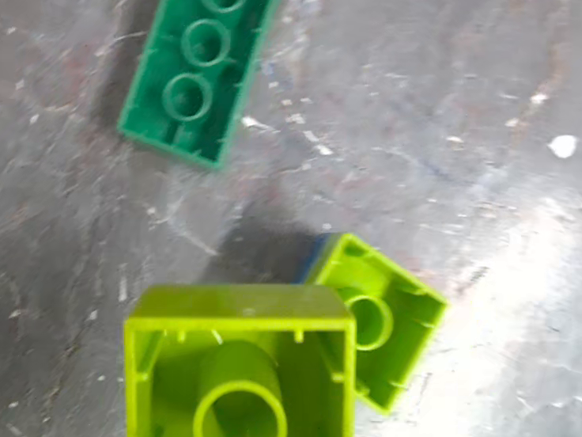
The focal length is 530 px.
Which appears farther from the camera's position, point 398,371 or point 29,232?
point 29,232

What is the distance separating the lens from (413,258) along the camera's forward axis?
0.179 m

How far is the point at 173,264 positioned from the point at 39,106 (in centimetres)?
6.5

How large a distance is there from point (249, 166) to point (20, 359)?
9.4cm

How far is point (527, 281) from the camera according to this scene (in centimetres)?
18.4

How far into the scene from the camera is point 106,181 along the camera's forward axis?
168mm

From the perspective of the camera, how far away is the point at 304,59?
0.178m

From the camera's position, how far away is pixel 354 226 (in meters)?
0.178

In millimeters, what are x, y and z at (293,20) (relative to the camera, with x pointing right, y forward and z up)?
(0, 178, 62)

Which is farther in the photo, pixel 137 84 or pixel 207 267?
pixel 207 267

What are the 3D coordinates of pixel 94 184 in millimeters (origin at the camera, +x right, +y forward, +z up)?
(-65, 167, 10)

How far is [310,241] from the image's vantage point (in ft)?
0.576

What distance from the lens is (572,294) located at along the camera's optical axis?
0.608 ft

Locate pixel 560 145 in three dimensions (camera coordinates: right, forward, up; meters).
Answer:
(0.088, 0.187, 0.023)

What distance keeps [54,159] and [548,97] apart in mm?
165

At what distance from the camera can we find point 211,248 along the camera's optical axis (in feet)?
0.562

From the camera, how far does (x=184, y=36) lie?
0.497ft

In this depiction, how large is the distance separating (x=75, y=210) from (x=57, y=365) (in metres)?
0.047

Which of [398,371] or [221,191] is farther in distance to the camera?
[221,191]

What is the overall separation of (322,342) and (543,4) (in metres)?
0.163

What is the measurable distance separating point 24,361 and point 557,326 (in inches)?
6.84
